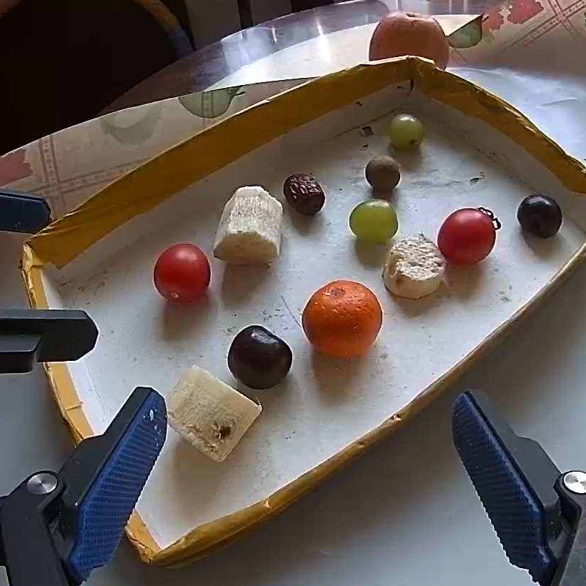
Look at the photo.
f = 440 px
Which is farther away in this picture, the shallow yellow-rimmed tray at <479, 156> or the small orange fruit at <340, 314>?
the shallow yellow-rimmed tray

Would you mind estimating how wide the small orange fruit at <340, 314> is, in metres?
about 0.035 metres

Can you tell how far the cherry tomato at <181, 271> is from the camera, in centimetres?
about 21.5 centimetres

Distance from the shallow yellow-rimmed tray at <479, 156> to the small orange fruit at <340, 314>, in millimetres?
about 173 millimetres

